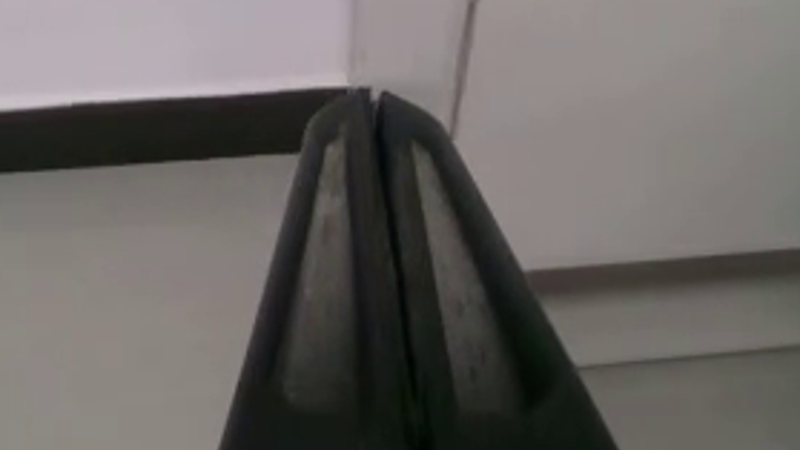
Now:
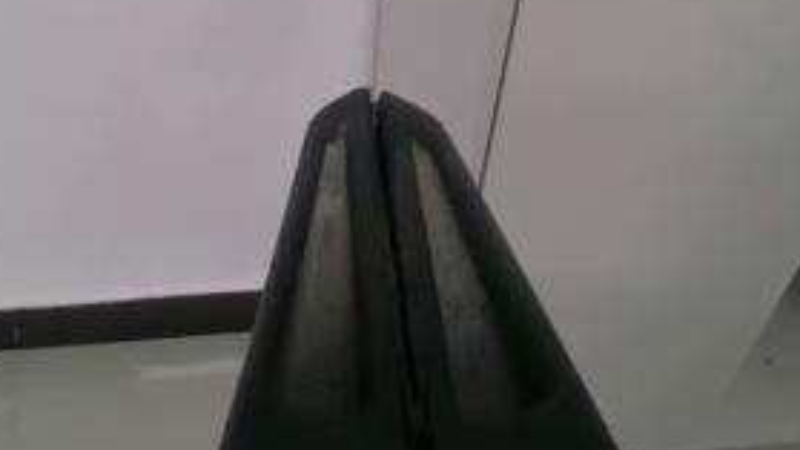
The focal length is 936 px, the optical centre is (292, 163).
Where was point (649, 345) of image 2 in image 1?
[751, 34]
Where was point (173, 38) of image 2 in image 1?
out of view
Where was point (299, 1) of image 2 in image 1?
out of view
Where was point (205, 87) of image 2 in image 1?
out of view
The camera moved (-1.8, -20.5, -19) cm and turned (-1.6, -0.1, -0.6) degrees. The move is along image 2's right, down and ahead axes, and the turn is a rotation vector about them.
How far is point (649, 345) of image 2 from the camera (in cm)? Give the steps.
Match in image 1: (751, 34)
Lens distortion: small
With the camera's turn undone = (751, 34) rotated by (1.6, 0.1, 0.6) degrees = (756, 12)
Parallax in y = 12 - 345 = -333 px
Pixels from centre = 12 - 163 = -151 px
Depth = (focal length × move down - pixels from centre × move ahead) / parallax = (936 × (-20.5) - (-151) × (-19)) / (-333) = (-19188 - 2869) / (-333) = -22057 / (-333) = 66.2 cm
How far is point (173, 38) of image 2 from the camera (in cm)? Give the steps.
Match in image 1: out of view, so can't triangulate
Depth ≈ 73.9 cm
